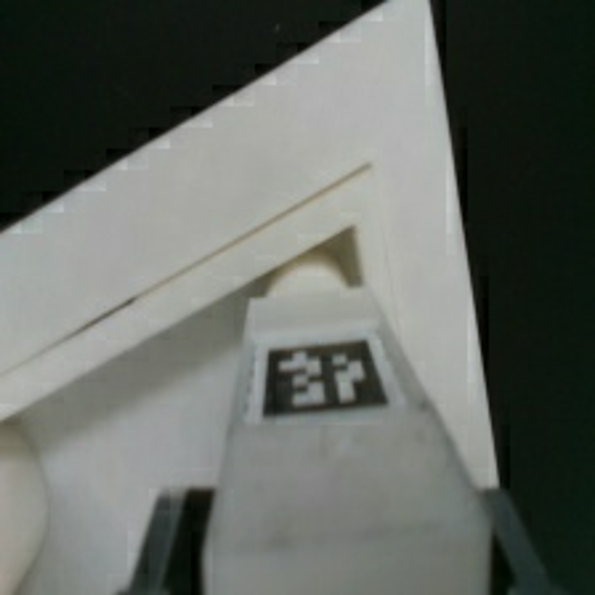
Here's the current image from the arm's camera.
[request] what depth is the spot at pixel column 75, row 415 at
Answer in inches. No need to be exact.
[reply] I'd say 6 in.
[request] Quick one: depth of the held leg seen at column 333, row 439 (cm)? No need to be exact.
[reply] 6 cm.
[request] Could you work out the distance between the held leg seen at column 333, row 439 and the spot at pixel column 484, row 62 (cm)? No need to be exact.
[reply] I'd say 11 cm.
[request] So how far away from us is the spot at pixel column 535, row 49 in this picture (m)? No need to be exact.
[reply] About 0.14 m.
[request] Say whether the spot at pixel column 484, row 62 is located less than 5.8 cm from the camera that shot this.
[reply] No.
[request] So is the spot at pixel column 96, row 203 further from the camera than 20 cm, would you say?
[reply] No.
